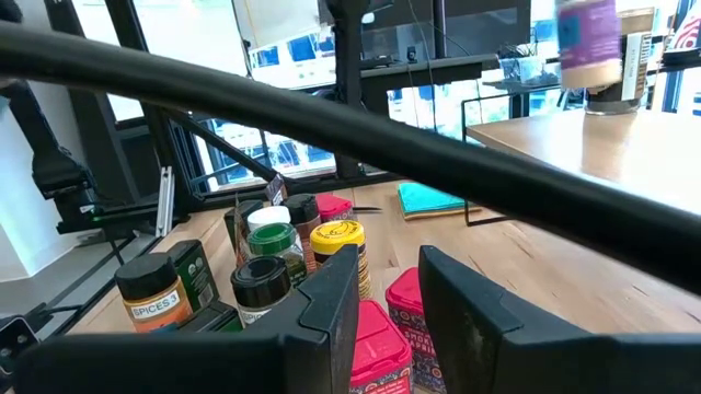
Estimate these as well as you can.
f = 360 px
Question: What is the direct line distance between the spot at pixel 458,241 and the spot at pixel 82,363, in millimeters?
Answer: They're about 480mm apart.

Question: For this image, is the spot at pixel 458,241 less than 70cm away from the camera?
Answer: yes

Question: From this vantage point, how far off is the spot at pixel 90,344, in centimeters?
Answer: About 3.5cm from the camera.

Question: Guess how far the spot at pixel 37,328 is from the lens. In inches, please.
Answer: It's 15.5in away.

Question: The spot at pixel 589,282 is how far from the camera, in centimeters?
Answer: Somewhere near 36.4cm.

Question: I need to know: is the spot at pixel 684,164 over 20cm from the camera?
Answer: yes

